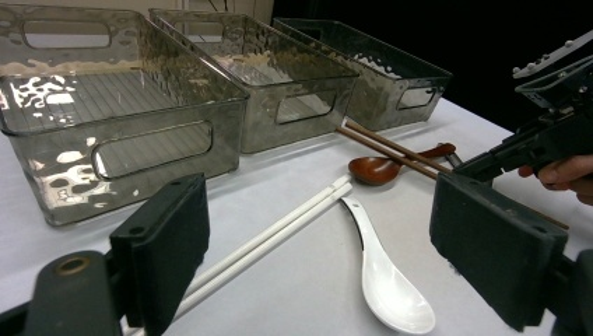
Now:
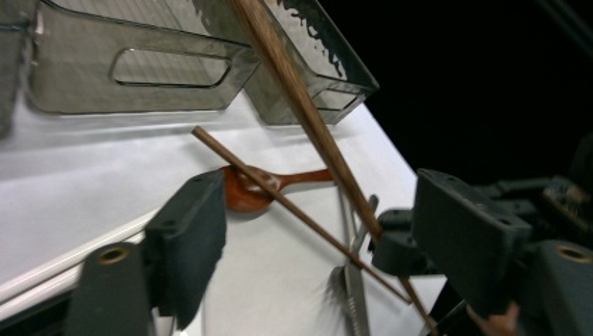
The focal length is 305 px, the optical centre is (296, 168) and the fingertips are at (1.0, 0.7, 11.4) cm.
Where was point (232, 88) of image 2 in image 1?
[340, 113]
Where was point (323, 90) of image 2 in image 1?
[406, 90]
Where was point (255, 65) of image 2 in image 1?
[350, 90]
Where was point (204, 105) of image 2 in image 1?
[326, 130]
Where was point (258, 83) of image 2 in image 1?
[356, 105]
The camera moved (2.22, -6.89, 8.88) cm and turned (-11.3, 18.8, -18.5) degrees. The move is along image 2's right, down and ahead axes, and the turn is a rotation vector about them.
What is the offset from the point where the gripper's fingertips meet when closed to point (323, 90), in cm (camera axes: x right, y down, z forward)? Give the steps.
In image 1: (406, 90)
Lens distortion: small
Corrected for the turn = (406, 90) rotated by (11.3, -18.8, 18.5) degrees = (334, 55)
Shift in y = 55 − 90 = -35 px
Pixels from centre = 55 − 168 = -113 px
Depth = (focal length × move down − pixels from centre × move ahead) / shift = (305 × (-6.89) − (-113) × 8.88) / (-35) = (-2101.45 − (-1003.44)) / (-35) = -1098.01 / (-35) = 31.4 cm
Right of the camera = (x − centre x) × depth / focal length = (323 − 296) × 31.4 / 305 = 2.8 cm
Down from the camera = (y − centre y) × depth / focal length = (90 − 168) × 31.4 / 305 = -8.0 cm
From the fingertips = (right, down, depth) − fingertips = (2.8, -8.0, 31.4) − (1.0, 0.7, 11.4) = (1.8, -8.7, 20.0) cm
If I closed now, would that point be between the fingertips? no
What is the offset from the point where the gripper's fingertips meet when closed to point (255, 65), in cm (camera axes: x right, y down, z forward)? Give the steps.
In image 1: (350, 90)
Lens distortion: small
Corrected for the turn = (350, 90) rotated by (11.3, -18.8, 18.5) degrees = (284, 31)
Shift in y = 31 − 65 = -34 px
Pixels from centre = 31 − 168 = -137 px
Depth = (focal length × move down − pixels from centre × move ahead) / shift = (305 × (-6.89) − (-137) × 8.88) / (-34) = (-2101.45 − (-1216.56)) / (-34) = -884.89 / (-34) = 26.0 cm
Right of the camera = (x − centre x) × depth / focal length = (255 − 296) × 26.0 / 305 = -3.5 cm
Down from the camera = (y − centre y) × depth / focal length = (65 − 168) × 26.0 / 305 = -8.8 cm
From the fingertips = (right, down, depth) − fingertips = (-3.5, -8.8, 26.0) − (1.0, 0.7, 11.4) = (-4.5, -9.5, 14.6) cm
If I closed now, would that point be between the fingertips? no
